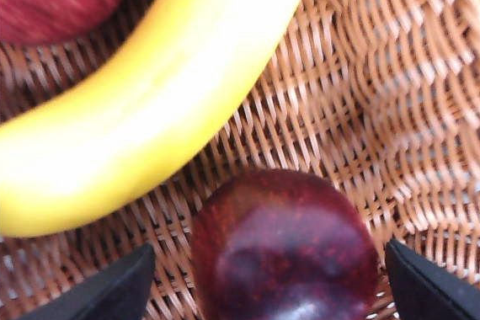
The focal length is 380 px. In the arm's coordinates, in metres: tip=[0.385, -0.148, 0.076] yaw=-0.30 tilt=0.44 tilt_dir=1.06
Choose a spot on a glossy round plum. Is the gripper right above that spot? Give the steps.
Glossy round plum: pixel (284, 264)
Where the gripper would land: (274, 252)
Gap right in the image ≈ 0.001 m
Gap up in the image ≈ 0.000 m
Image right, in the arm's axes = (cos(yaw), sin(yaw)) = (cos(-0.30), sin(-0.30)) = (0.955, -0.296)
Image up, in the arm's axes = (-sin(yaw), cos(yaw)) = (0.296, 0.955)
Move = gap right × image right + gap up × image up = 0.001 × (0.955, -0.296) + 0.000 × (0.296, 0.955) = (0.001, 0.000) m
Target = tip + move = (0.385, -0.148) + (0.001, 0.000) = (0.386, -0.148) m
Distance to move = √(0.001² + 0.000²) = 0.001 m
Lined up (within 0.02 m)? 0.001 < 0.02, so yes
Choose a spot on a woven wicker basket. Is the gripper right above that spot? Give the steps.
Woven wicker basket: pixel (434, 126)
Where the gripper would land: (274, 252)
Gap right in the image ≈ 0.061 m
Gap up in the image ≈ 0.043 m
Image right, in the arm's axes = (cos(yaw), sin(yaw)) = (cos(-0.30), sin(-0.30)) = (0.955, -0.296)
Image up, in the arm's axes = (-sin(yaw), cos(yaw)) = (0.296, 0.955)
Move = gap right × image right + gap up × image up = 0.061 × (0.955, -0.296) + 0.043 × (0.296, 0.955) = (0.071, 0.023) m
Target = tip + move = (0.385, -0.148) + (0.071, 0.023) = (0.456, -0.125) m
Distance to move = √(0.071² + 0.023²) = 0.075 m
Lined up (within 0.02 m)? 0.075 ≥ 0.02, so no
